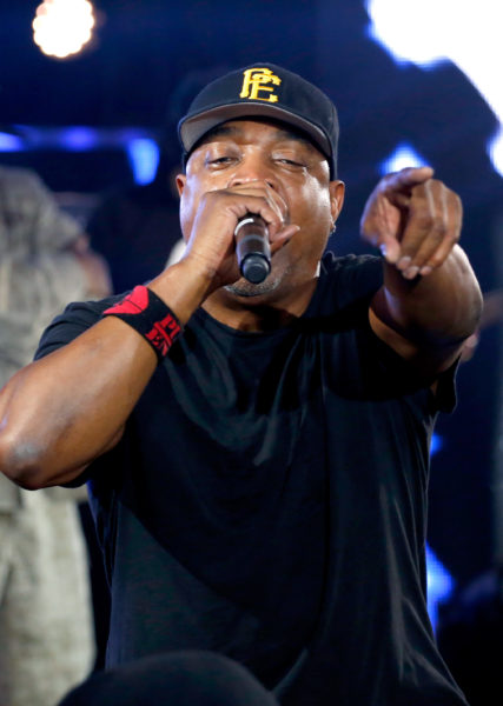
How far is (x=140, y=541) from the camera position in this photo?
10.0 ft

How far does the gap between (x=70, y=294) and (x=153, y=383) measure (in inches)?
164

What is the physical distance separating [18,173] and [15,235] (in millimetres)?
364

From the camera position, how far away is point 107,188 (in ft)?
27.5

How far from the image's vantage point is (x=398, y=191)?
263cm

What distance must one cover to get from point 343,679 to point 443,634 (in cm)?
423

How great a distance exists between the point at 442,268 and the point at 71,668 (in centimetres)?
408

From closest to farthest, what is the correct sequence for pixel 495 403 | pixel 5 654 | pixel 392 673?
pixel 392 673
pixel 5 654
pixel 495 403

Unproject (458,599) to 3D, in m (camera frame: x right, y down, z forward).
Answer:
(0.84, 1.00, 7.26)

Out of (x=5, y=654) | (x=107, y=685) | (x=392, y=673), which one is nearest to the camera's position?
(x=107, y=685)

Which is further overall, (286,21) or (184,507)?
(286,21)

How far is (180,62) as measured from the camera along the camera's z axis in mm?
8250

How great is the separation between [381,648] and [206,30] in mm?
5667

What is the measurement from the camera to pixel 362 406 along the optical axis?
3193mm

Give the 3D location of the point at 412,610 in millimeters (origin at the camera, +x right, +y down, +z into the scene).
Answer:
(272, 434, 3027)

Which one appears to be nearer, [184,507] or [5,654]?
[184,507]

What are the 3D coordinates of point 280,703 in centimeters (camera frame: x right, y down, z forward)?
(5, 56, 285)

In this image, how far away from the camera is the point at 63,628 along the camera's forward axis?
6.54 metres

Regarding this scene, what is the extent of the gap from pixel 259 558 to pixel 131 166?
5600mm

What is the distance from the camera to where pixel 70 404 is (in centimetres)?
279

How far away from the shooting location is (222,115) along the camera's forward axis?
3465mm

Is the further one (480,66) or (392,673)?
(480,66)

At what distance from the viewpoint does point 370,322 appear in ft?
10.7
